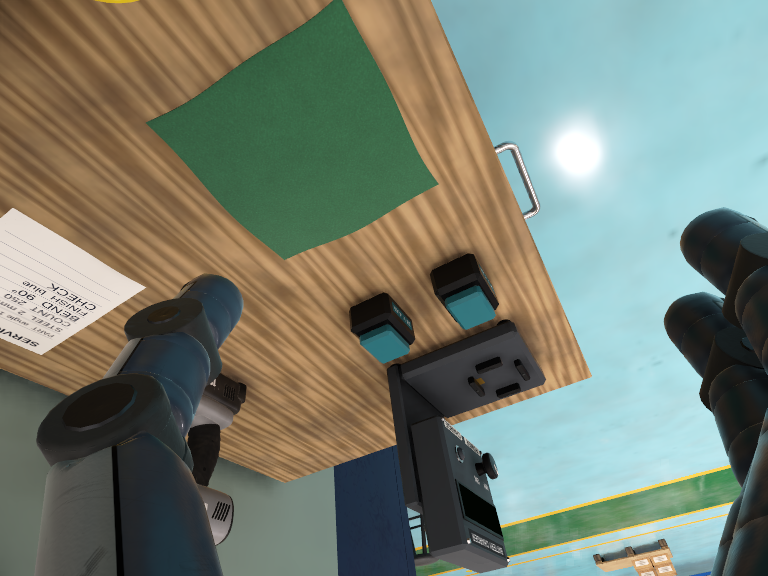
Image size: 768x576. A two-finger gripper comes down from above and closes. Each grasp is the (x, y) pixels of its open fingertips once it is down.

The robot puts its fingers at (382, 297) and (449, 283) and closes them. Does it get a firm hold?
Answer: No

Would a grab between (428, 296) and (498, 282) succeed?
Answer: Yes

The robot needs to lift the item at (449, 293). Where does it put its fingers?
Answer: [[435, 305], [496, 279]]

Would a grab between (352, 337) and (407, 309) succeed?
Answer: Yes

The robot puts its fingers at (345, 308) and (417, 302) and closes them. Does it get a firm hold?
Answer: No

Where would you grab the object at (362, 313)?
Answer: [[346, 328], [414, 323]]

